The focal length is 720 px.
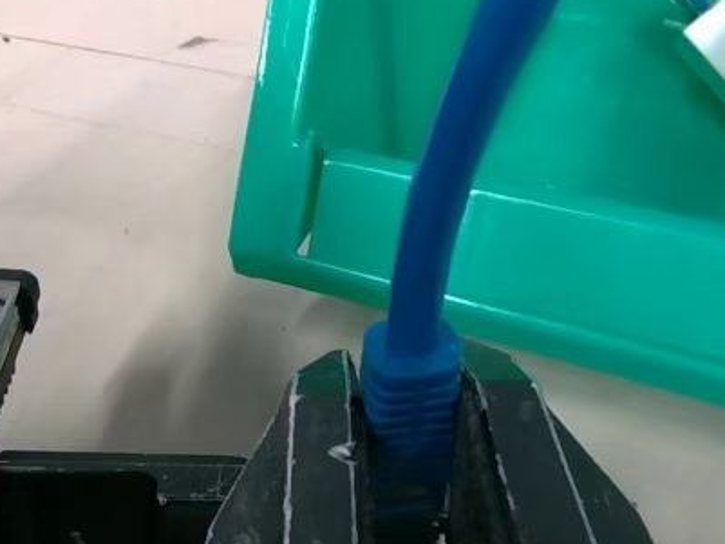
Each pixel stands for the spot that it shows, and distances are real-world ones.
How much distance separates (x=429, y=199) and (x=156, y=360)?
128mm

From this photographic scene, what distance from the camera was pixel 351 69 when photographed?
142 mm

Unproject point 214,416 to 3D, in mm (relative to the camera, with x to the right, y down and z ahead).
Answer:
(-35, 34, 165)

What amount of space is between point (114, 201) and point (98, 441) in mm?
91

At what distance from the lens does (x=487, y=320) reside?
0.393ft

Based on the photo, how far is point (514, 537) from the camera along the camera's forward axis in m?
0.06

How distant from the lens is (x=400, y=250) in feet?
0.24

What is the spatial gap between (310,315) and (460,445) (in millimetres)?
112

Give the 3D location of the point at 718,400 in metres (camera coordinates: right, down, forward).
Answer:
(0.057, 0.021, 0.115)

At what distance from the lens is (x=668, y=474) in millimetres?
148

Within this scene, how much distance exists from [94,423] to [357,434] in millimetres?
113

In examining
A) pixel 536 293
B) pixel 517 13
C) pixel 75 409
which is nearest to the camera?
pixel 517 13

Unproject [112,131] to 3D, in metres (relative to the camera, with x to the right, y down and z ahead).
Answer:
(-0.090, -0.051, 0.254)

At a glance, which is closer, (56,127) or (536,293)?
(536,293)

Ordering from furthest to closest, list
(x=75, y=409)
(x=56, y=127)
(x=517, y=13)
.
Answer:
(x=56, y=127) → (x=75, y=409) → (x=517, y=13)

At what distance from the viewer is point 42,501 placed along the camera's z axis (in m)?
0.11

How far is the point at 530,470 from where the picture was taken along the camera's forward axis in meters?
0.07

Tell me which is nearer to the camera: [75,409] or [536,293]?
[536,293]

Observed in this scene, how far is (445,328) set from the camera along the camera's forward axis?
3.11 inches

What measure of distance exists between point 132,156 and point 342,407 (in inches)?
7.57

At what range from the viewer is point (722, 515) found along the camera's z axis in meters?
0.14

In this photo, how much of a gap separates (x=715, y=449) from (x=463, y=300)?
2.90 inches

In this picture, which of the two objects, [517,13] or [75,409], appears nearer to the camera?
[517,13]
